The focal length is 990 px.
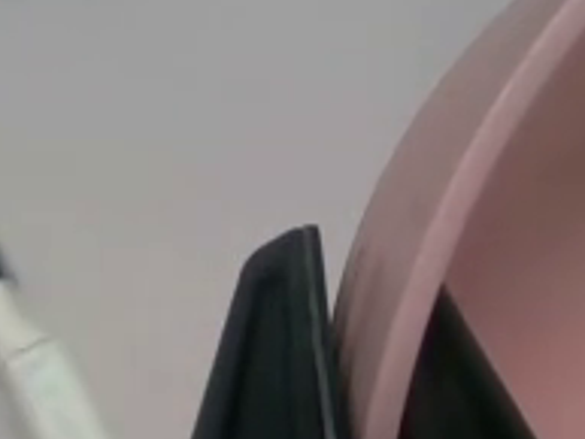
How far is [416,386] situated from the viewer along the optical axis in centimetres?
9.6

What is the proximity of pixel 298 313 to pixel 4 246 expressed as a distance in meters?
0.391

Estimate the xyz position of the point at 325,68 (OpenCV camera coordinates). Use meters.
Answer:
(0.020, -0.092, 0.631)

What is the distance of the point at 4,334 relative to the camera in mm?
413

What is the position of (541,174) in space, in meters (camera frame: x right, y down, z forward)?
(0.035, -0.006, 0.143)

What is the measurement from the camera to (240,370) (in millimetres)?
100

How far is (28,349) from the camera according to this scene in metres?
0.409

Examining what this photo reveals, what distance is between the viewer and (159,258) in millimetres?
476

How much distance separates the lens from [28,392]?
0.391 metres

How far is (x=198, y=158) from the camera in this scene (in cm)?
54.1

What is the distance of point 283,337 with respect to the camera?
0.104 m

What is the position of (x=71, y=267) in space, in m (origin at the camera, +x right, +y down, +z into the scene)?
(-0.104, 0.024, 0.464)

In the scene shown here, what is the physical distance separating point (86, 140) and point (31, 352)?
0.169 m

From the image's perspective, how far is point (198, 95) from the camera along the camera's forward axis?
0.593 meters
